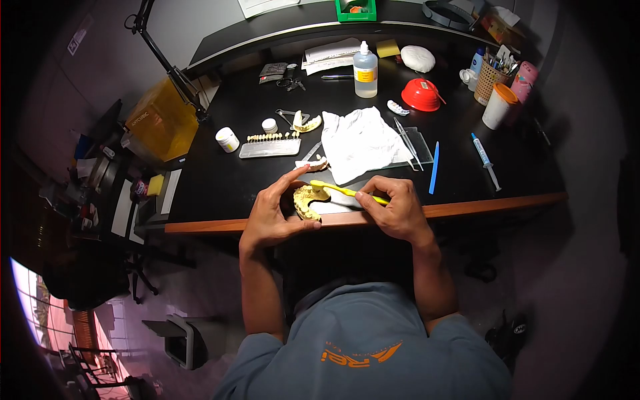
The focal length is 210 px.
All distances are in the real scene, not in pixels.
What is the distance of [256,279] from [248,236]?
0.269 ft

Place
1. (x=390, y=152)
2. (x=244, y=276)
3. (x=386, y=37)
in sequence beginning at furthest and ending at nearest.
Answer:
(x=386, y=37) > (x=390, y=152) > (x=244, y=276)

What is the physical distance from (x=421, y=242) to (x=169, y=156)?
0.99m

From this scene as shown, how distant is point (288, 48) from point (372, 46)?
321mm

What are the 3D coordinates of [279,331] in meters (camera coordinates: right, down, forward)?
(-0.088, 0.267, 0.376)

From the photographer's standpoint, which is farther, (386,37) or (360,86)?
(386,37)

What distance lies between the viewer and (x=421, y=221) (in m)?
0.29

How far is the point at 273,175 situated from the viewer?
1.380 feet

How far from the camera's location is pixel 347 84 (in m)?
0.53

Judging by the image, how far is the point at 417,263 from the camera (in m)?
0.33

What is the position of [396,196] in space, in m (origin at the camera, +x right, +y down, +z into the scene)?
(0.112, -0.015, 0.285)

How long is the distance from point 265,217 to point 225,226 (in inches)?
5.07

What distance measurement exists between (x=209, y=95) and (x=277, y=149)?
0.59m

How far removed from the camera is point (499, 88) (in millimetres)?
285

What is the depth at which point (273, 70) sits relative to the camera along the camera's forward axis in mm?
560

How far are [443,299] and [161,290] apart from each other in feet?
5.81

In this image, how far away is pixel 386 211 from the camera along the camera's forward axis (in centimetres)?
29.4

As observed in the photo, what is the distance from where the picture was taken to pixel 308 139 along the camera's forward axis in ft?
1.45

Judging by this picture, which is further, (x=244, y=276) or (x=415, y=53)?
(x=415, y=53)

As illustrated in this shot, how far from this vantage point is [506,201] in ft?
1.02

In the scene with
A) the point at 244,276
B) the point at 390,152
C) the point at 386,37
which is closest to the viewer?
the point at 244,276

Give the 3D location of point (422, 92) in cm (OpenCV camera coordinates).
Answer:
(26.1, -29.3, 41.6)
